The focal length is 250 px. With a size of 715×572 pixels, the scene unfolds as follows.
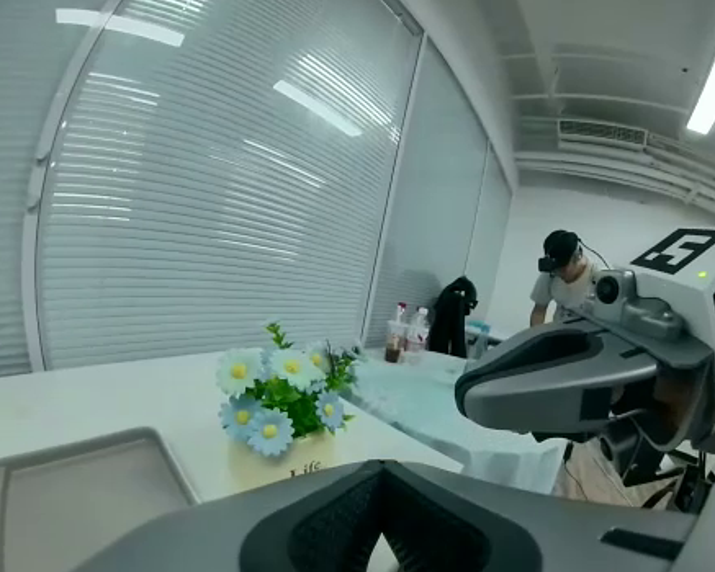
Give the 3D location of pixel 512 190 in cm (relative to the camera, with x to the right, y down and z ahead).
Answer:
(181.1, -122.2, 263.9)

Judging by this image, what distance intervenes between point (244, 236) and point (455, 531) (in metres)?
0.78

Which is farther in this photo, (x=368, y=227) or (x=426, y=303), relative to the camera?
(x=426, y=303)

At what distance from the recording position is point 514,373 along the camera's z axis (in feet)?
0.35

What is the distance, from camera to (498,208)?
234.3 centimetres

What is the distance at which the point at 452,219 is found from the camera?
1599 mm

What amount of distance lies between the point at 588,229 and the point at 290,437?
134.27 inches

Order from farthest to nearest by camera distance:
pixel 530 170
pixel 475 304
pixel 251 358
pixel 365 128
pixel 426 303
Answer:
1. pixel 530 170
2. pixel 426 303
3. pixel 475 304
4. pixel 365 128
5. pixel 251 358

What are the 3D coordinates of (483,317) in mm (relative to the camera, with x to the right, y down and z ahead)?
(1454, 331, 2629)

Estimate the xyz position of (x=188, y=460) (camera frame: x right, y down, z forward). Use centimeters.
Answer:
(-21.6, 20.2, 22.6)

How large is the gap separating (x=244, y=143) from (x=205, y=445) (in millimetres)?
732

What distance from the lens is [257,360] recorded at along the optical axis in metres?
0.17

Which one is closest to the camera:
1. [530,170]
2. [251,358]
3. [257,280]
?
[251,358]

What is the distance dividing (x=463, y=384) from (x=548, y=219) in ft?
10.88

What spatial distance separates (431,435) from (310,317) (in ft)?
1.99

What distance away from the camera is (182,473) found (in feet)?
0.61

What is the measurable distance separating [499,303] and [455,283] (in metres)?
1.53

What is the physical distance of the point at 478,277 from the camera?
2213 millimetres

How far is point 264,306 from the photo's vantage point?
774 mm

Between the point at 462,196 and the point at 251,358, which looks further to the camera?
the point at 462,196

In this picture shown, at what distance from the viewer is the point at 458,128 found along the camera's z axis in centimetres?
147.5

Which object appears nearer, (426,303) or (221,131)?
(221,131)

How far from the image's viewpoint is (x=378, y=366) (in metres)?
0.84
